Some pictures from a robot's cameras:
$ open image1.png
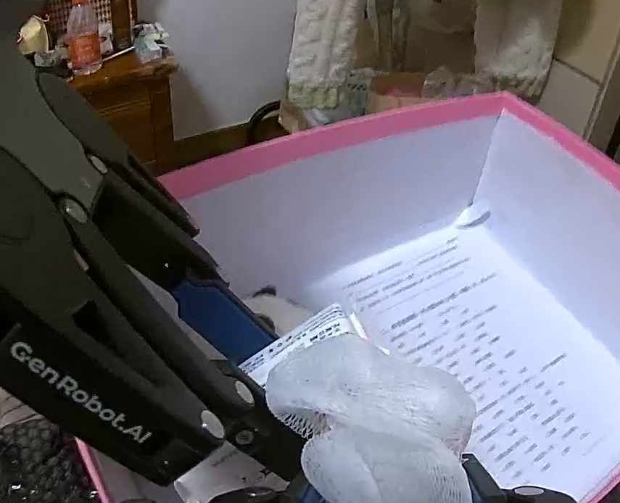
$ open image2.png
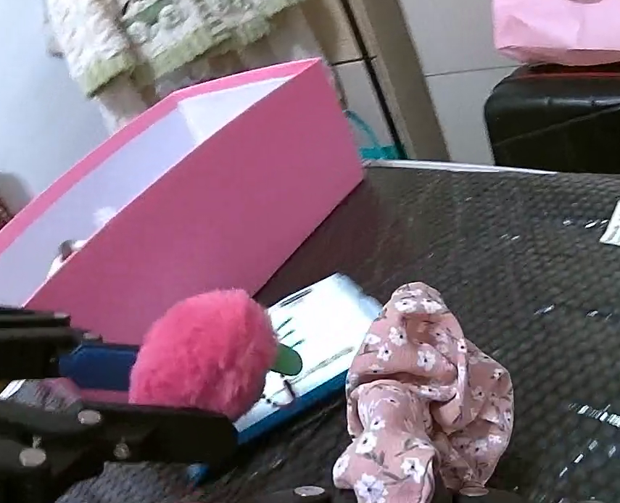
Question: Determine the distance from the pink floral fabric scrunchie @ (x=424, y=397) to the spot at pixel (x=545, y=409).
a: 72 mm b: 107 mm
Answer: b

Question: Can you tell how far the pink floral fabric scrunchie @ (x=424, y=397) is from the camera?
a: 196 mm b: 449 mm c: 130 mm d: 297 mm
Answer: c

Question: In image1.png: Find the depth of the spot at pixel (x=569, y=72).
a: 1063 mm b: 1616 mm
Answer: a

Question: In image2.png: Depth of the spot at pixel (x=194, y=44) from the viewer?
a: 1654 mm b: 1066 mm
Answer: b

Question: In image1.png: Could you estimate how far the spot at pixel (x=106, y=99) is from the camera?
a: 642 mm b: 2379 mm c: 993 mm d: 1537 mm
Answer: c

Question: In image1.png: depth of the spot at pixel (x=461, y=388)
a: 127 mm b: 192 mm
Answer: a

